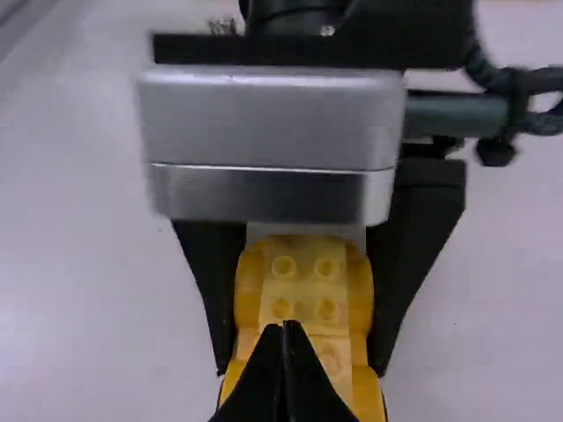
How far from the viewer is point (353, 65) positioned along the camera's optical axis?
7.5 cm

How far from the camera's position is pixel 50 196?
209 mm

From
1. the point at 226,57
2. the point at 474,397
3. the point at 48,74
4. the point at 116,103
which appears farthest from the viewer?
the point at 48,74

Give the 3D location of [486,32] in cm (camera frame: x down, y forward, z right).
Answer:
(-15.5, 29.0, 17.4)

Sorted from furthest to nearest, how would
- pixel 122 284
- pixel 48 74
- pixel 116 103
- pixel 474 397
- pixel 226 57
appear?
1. pixel 48 74
2. pixel 116 103
3. pixel 122 284
4. pixel 474 397
5. pixel 226 57

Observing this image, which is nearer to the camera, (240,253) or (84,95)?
(240,253)

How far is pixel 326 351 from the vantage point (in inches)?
4.54

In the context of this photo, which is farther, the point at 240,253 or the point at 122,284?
the point at 122,284

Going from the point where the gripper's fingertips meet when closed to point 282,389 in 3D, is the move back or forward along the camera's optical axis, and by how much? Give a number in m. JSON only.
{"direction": "back", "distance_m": 0.028}

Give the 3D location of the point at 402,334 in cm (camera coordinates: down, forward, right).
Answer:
(5.5, 15.7, 5.5)

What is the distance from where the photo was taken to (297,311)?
4.86 inches

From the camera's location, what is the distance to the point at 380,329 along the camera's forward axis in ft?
0.418

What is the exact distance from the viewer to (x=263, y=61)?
0.076 meters

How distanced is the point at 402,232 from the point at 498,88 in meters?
0.049

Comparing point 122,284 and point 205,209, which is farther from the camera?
point 122,284

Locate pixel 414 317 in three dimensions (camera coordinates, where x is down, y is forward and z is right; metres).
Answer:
(0.048, 0.161, 0.062)

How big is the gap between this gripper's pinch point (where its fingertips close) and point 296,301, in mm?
31

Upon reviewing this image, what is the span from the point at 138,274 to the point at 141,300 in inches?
0.57

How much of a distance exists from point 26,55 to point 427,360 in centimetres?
37.7

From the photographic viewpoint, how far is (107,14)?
0.331 metres

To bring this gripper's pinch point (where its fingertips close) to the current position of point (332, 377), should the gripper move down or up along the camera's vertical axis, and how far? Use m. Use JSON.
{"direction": "down", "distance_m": 0.018}

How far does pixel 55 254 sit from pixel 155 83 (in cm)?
15.5

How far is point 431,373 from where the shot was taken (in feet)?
0.485

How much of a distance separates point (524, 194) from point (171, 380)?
21.2 centimetres

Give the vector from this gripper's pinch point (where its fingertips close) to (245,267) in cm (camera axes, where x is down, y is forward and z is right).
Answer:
(-1.4, 4.1, -1.5)

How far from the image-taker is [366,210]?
3.24 inches

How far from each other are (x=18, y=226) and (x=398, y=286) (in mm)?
208
